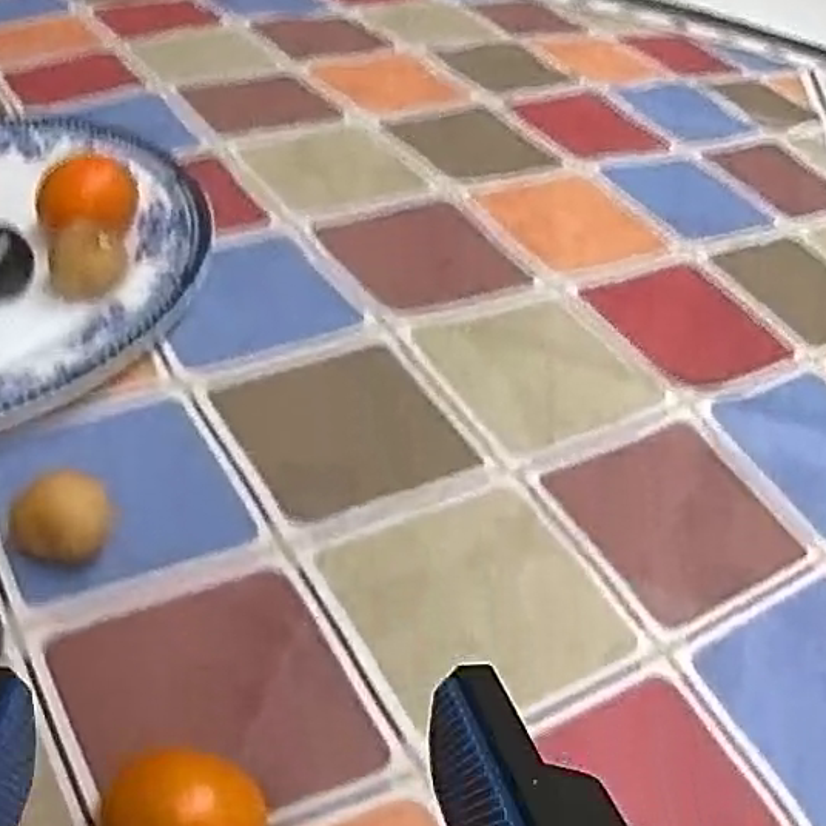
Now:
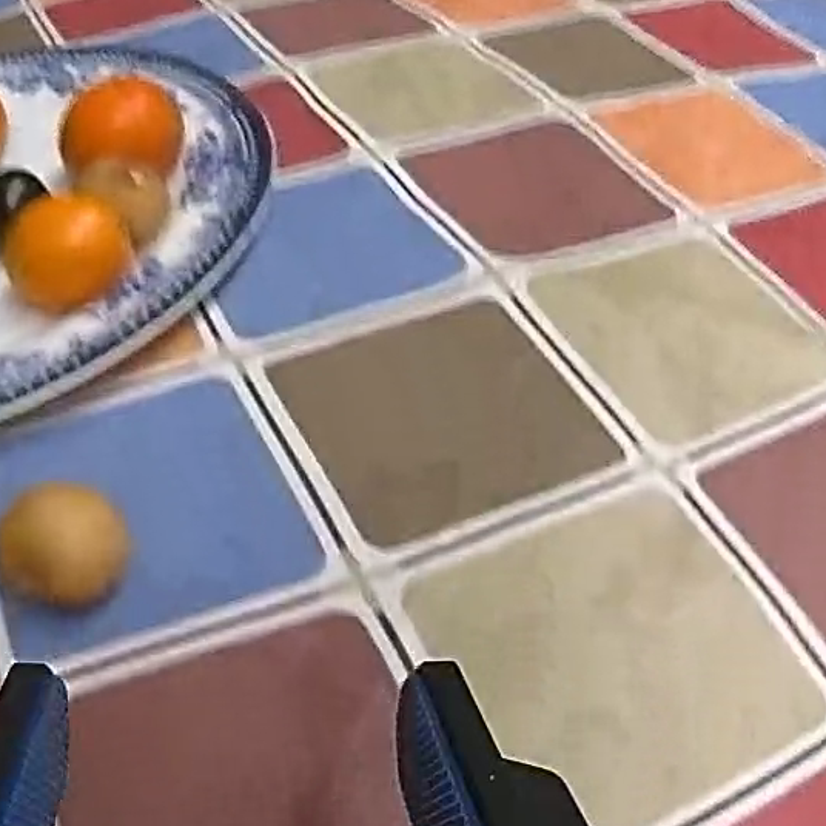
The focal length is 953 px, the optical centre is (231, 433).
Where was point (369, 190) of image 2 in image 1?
[286, 253]
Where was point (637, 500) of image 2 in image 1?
[493, 495]
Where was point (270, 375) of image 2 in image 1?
[212, 398]
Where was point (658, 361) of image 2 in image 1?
[513, 393]
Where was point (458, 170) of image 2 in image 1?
[359, 239]
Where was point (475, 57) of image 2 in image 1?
[377, 142]
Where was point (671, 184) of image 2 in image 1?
[533, 253]
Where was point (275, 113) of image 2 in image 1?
[210, 186]
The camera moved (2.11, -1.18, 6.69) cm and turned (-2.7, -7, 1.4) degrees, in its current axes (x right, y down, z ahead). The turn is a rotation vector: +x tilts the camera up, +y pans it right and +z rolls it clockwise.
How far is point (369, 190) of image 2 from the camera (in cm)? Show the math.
Same point in image 1: (286, 253)
Lens distortion: small
Corrected for the turn = (286, 253) rotated by (2.7, 7, -1.4) degrees = (400, 200)
Disparity in x = 400 - 369 = 31 px
Pixels from centre = 400 - 231 = 169 px
Depth = (focal length * move right - pixels from centre * move ahead) / disparity = (953 * 2.11 - 169 * 6.69) / 31 = (2010.83 - 1130.61) / 31 = 880.22 / 31 = 28.4 cm
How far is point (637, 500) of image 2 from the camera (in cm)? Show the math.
Same point in image 1: (493, 495)
Lens distortion: too large to triangulate
Depth ~ 19.6 cm
